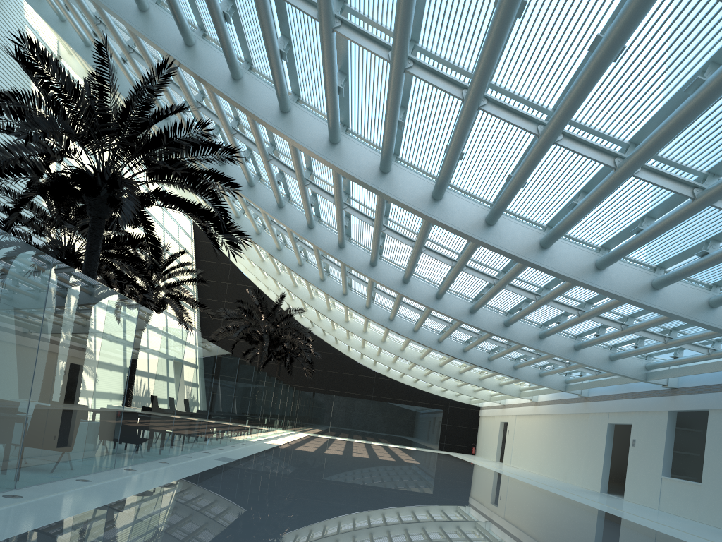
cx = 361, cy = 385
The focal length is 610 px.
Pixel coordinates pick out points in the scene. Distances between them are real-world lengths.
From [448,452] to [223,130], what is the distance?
2926cm

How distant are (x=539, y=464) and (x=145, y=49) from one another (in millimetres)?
21471

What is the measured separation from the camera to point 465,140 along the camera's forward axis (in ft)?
25.9

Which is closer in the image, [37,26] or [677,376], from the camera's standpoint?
[677,376]

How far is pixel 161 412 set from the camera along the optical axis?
11647mm

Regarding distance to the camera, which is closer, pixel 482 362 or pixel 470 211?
pixel 470 211

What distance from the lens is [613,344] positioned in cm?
1597

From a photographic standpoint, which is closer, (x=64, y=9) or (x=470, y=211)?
(x=470, y=211)

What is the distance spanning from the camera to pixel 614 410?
64.3 ft

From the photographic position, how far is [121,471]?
9.53m

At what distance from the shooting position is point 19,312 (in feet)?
21.2

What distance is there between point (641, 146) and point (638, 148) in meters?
0.06

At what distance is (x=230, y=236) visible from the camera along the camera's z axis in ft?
34.0

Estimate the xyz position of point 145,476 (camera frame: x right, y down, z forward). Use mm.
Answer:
(-3357, 1410, 9581)

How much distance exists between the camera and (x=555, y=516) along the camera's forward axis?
11.8 m

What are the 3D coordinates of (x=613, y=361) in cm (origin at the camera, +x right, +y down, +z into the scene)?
(657, -62, 1599)

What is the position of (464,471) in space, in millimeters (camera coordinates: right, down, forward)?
(3711, 3097, 22086)

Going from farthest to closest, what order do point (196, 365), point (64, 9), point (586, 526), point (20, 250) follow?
point (64, 9) → point (196, 365) → point (586, 526) → point (20, 250)

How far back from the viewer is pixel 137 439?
10.5 metres

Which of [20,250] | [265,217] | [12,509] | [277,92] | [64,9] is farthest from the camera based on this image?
[265,217]

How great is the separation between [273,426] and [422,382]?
48.1 ft

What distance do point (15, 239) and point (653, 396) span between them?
16110 millimetres

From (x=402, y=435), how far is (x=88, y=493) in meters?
32.5
